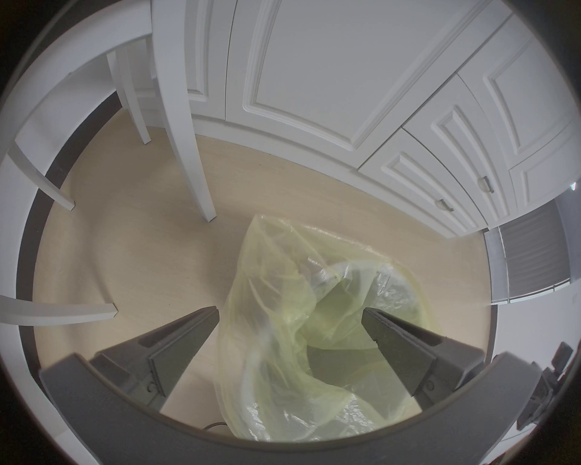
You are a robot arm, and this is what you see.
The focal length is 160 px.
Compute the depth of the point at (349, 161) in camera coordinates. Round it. ~42 centimetres
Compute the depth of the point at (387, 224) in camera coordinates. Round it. ~52 centimetres
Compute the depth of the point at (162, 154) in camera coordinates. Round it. ~35 centimetres
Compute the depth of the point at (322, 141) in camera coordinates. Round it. ~38 centimetres
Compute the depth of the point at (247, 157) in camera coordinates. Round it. ~43 centimetres
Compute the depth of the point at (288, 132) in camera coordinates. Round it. ~37 centimetres
